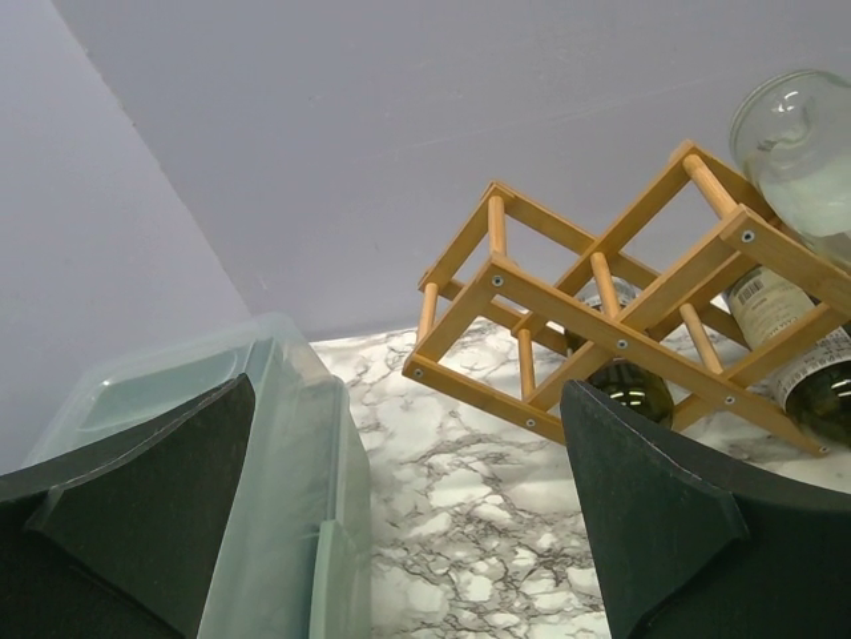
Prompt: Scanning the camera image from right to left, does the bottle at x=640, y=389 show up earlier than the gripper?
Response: Yes

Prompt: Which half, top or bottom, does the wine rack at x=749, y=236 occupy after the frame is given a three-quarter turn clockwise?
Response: Top

